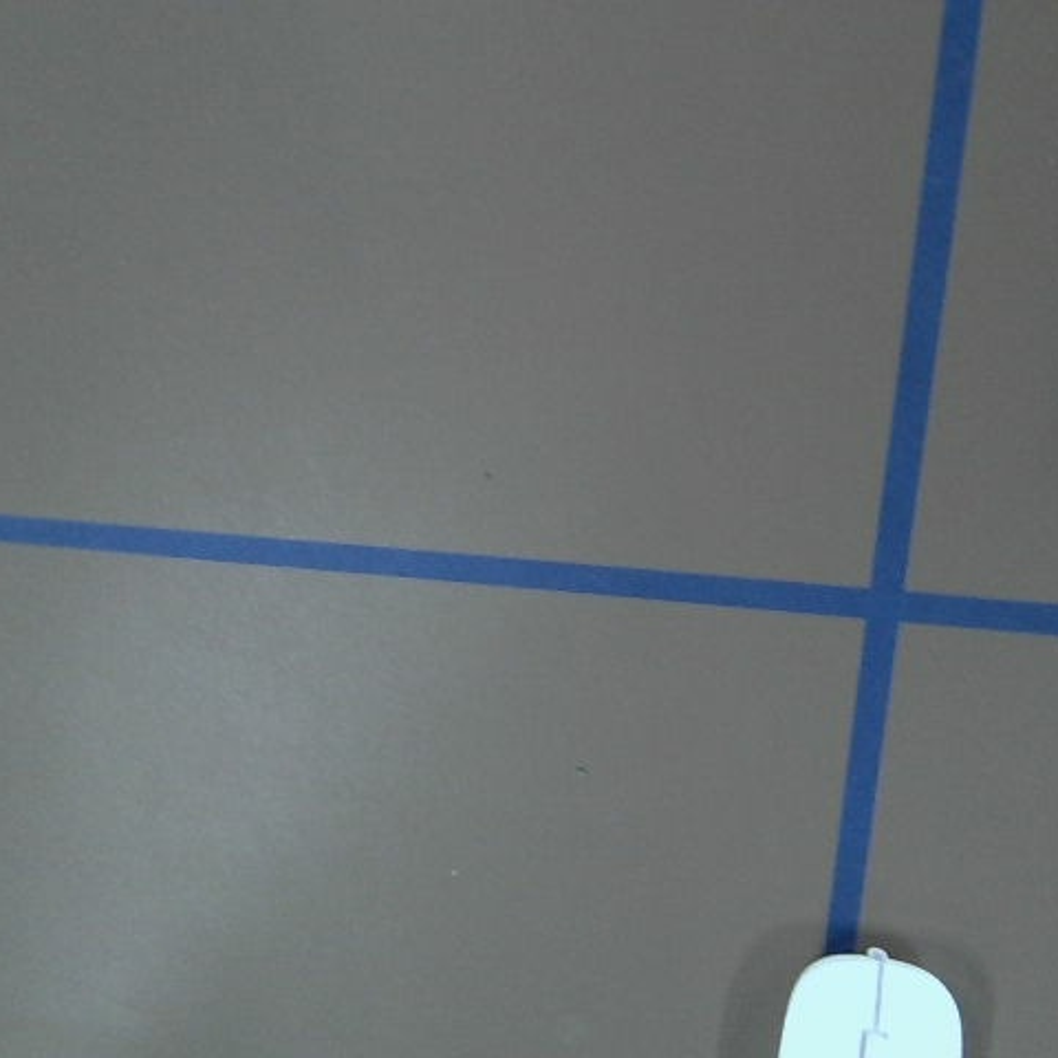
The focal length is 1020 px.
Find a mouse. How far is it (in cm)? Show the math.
Location: (871, 1003)
Endpoints: (790, 1002), (955, 1002)
Size in pixels = 955 − 790 = 165 px
True size ≈ 5.2 cm
Distance from the camera = focal length × true size / size in pixels = 1020 × 5.2 / 165 = 32.1 cm
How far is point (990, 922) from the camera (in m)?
0.332
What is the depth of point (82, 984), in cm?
40.8
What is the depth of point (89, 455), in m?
0.349
